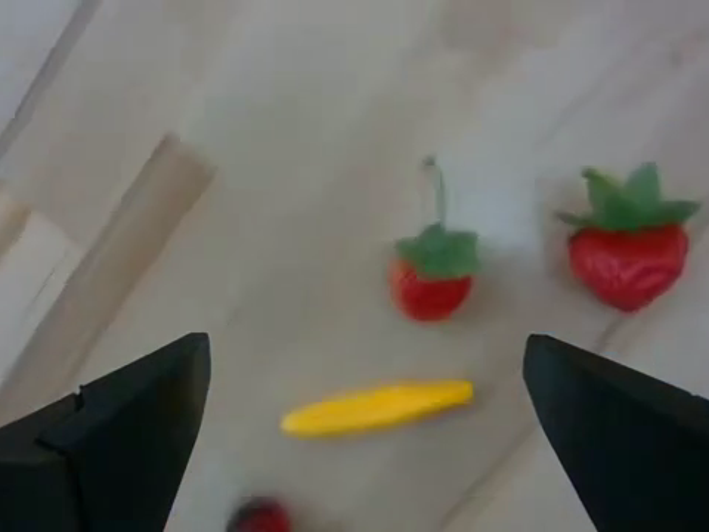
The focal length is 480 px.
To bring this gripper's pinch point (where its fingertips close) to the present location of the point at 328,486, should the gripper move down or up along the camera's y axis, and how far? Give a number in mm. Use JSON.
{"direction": "down", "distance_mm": 62}

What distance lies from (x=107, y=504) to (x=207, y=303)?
0.357 ft

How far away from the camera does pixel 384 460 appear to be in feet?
0.572

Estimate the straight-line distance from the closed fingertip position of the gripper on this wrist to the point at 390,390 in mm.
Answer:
66

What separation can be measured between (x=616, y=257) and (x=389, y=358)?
78 mm

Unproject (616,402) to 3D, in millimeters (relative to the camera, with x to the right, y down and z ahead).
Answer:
(43, 22, 80)

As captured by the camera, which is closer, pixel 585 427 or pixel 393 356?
pixel 585 427

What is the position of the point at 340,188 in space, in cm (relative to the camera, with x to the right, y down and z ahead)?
(-0.5, -2.7, 16.5)

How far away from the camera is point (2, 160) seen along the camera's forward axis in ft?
0.540

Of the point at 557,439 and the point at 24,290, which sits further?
the point at 24,290

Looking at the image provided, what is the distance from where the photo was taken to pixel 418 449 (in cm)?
17.4

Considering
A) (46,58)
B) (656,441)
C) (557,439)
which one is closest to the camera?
(656,441)

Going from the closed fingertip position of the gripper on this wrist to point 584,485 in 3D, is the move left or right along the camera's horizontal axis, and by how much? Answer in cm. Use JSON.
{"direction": "right", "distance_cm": 3.9}

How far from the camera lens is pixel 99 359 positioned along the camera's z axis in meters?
0.172

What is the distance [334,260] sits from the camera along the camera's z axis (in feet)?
0.549

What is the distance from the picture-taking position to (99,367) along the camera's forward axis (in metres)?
0.172

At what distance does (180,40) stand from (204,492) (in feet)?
0.538

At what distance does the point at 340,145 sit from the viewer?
0.163 meters

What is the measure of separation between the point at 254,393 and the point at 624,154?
0.151 meters

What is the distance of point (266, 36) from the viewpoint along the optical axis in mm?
160

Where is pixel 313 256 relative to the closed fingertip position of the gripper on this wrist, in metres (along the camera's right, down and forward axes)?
(-0.018, -0.023, 0.057)

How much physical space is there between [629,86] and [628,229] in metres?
0.053

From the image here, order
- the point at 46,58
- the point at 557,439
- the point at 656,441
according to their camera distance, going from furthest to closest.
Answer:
the point at 46,58 → the point at 557,439 → the point at 656,441

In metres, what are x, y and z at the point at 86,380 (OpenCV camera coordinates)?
(-0.101, 0.043, 0.173)

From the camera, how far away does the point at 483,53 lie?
6.30 inches

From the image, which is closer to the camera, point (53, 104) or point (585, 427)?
point (585, 427)

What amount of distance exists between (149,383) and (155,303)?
10.1 centimetres
